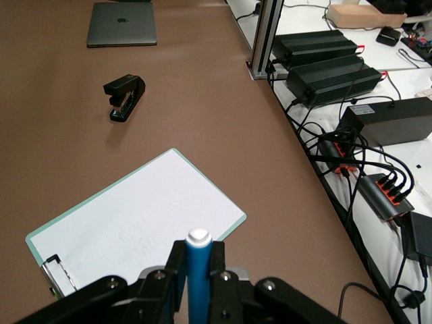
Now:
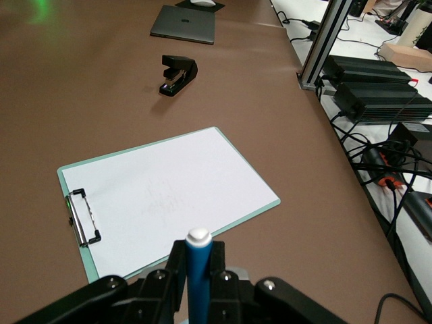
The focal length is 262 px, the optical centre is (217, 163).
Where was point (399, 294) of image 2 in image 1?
[358, 282]
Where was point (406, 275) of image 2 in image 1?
[364, 259]
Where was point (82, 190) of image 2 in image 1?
[56, 255]
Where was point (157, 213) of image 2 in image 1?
[133, 260]
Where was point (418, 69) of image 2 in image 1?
[366, 27]
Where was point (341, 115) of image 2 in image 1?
[295, 103]
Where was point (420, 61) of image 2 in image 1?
[366, 19]
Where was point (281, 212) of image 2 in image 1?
[247, 227]
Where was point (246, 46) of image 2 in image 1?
[191, 38]
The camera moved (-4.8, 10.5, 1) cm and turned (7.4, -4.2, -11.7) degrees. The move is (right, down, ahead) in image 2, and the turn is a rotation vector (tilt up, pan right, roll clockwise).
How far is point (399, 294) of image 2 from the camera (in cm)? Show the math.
In image 1: (358, 282)
Lens distortion: small
Corrected for the turn = (358, 282) rotated by (-7.4, 4.2, 11.7) degrees = (362, 364)
Disparity in y = 364 − 294 = 70 px
Pixels from centre = 364 − 163 = 201 px
Depth = (focal length × move down − pixels from centre × move ahead) / disparity = (262 × 10.5 − 201 × 1) / 70 = (2751 − 201) / 70 = 2550 / 70 = 36.4 cm
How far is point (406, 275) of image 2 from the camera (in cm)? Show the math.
In image 1: (364, 259)
Lens distortion: small
Corrected for the turn = (364, 259) rotated by (-7.4, 4.2, 11.7) degrees = (372, 339)
Disparity in y = 339 − 275 = 64 px
Pixels from centre = 339 − 163 = 176 px
Depth = (focal length × move down − pixels from centre × move ahead) / disparity = (262 × 10.5 − 176 × 1) / 64 = (2751 − 176) / 64 = 2575 / 64 = 40.2 cm
